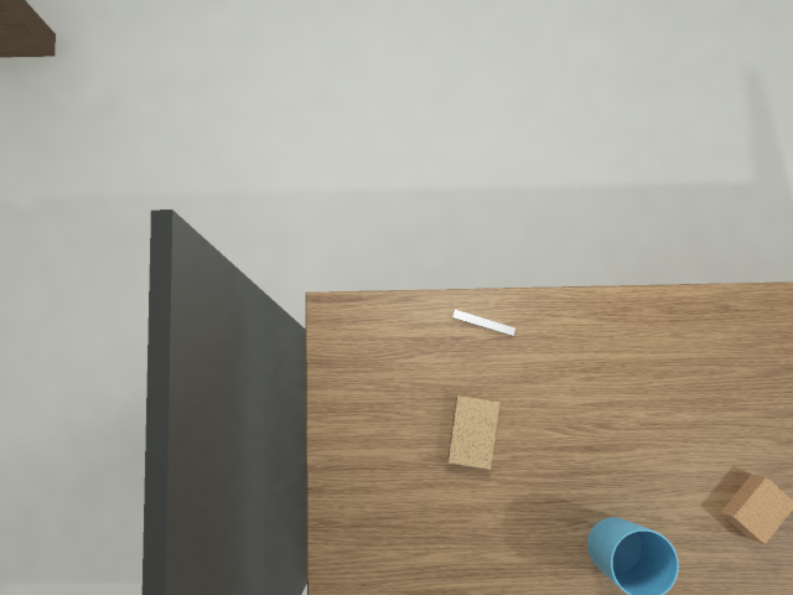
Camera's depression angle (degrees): 82
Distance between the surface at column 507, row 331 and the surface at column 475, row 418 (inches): 5
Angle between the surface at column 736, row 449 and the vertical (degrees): 90
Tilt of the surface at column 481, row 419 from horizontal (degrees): 0
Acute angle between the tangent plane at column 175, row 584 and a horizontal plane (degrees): 90
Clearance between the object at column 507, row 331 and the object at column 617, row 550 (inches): 11
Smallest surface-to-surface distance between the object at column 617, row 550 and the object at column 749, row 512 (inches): 5
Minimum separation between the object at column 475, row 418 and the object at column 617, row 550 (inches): 7
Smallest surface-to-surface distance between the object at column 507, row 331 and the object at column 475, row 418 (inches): 4
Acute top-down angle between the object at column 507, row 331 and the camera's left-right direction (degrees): 17
